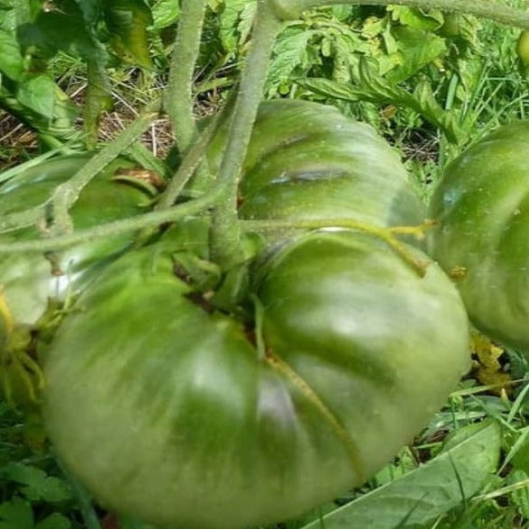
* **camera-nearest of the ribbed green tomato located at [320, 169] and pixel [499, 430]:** The ribbed green tomato located at [320, 169].
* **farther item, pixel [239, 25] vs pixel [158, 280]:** Pixel [239, 25].
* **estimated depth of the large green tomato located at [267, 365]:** 53.8 centimetres.
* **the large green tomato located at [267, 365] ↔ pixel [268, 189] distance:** 8.8 centimetres.
